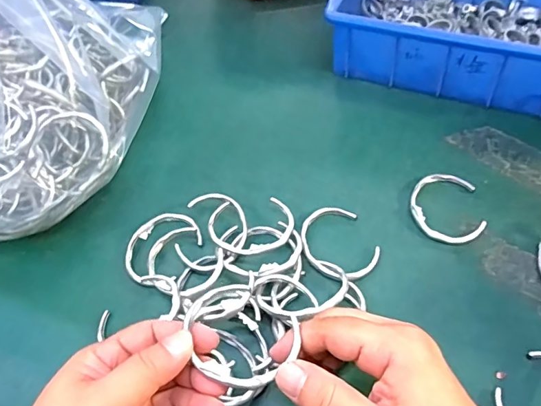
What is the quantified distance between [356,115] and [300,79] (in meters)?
0.078

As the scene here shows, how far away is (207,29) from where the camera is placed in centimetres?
57.0

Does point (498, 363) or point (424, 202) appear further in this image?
point (424, 202)

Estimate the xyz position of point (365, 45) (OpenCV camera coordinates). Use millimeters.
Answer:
(91, -151, 449)

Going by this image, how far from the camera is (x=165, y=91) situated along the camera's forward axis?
50.6 cm

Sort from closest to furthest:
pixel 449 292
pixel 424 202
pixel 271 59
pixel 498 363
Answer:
pixel 498 363 < pixel 449 292 < pixel 424 202 < pixel 271 59

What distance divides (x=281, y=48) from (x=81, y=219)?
290mm

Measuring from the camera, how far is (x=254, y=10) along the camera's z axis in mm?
584

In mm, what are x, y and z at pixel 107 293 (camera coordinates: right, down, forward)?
(-128, 71, 358)

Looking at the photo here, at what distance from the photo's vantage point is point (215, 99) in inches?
19.35

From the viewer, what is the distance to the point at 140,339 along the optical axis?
0.246 m

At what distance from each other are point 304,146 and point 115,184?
18.0 centimetres

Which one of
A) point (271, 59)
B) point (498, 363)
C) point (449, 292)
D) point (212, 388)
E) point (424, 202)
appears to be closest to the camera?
point (212, 388)

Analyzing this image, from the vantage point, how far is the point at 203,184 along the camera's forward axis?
42.1 cm

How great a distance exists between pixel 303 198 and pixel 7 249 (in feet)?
0.851

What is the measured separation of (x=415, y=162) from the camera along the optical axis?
1.361 ft

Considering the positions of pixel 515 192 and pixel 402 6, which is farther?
pixel 402 6

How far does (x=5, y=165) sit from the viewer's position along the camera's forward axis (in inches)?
13.99

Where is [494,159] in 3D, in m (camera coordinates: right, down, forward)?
(0.196, -0.037, 0.407)

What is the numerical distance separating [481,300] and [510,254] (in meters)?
0.047

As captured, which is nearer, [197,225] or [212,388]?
[212,388]

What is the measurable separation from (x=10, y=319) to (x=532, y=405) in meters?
0.374

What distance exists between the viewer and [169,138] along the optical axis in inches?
18.28
